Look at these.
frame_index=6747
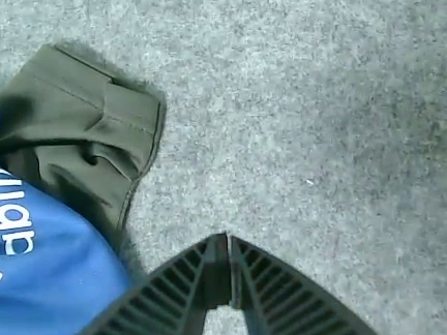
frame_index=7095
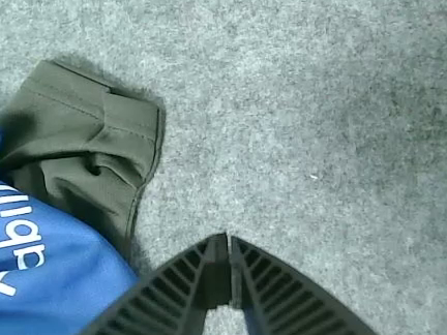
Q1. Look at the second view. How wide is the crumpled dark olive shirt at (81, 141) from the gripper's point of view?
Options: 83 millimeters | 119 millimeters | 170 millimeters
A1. 83 millimeters

